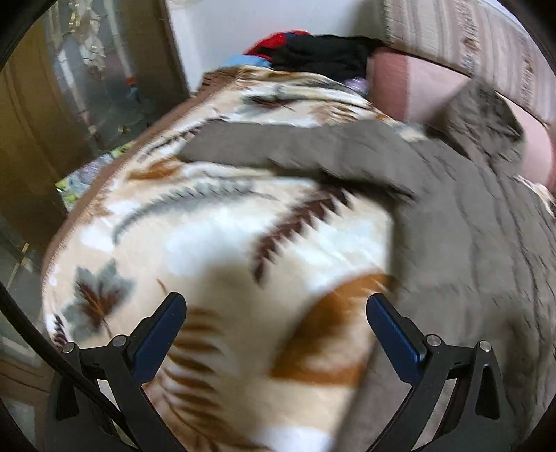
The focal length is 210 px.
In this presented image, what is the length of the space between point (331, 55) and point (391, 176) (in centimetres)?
54.7

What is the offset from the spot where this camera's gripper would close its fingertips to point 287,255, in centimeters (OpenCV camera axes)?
(1.1, -1.2, 8.7)

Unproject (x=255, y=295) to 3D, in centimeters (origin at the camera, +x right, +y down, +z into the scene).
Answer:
(-1.9, 5.7, 19.1)

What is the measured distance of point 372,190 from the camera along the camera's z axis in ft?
0.859

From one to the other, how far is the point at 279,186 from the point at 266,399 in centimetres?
24.4

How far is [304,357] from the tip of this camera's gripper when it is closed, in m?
0.075

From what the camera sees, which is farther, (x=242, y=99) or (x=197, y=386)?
(x=242, y=99)

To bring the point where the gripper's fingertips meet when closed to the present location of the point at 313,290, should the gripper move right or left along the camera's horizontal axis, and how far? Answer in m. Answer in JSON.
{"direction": "right", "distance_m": 0.034}

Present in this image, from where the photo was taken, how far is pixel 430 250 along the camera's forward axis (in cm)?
17.2

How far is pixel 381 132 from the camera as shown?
23.4 centimetres

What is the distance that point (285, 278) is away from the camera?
20.1 centimetres

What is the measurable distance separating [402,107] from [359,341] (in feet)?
1.820

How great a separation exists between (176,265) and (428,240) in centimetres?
26.9

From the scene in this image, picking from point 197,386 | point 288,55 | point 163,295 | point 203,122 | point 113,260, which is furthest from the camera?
point 288,55

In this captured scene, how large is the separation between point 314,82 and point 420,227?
0.484 metres

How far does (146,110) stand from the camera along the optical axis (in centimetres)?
69.7

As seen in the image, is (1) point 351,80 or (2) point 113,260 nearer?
(2) point 113,260

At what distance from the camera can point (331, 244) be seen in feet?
0.732

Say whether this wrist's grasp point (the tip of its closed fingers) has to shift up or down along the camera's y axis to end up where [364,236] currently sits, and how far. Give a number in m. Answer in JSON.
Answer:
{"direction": "up", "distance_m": 0.030}

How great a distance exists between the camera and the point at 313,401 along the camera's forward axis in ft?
0.428

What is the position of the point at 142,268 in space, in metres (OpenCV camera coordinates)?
(-0.158, 0.043, 0.214)

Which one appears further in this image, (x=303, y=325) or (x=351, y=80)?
(x=351, y=80)

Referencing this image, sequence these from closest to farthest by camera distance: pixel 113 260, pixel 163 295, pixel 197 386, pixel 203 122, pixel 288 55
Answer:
pixel 197 386 → pixel 163 295 → pixel 113 260 → pixel 203 122 → pixel 288 55

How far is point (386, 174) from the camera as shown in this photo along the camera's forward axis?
0.651 ft

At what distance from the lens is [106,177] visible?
0.358 metres

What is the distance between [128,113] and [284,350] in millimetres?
979

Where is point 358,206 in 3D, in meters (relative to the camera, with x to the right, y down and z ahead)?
(0.101, -0.032, 0.250)
